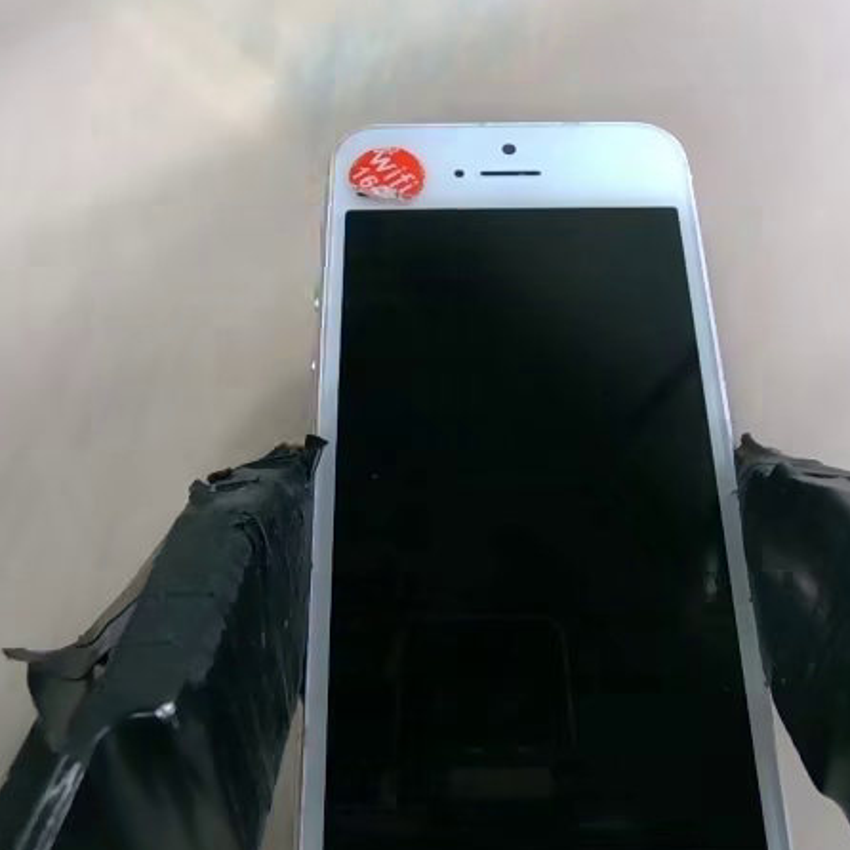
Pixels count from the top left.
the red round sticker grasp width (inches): 0.5
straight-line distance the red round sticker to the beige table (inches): 2.5
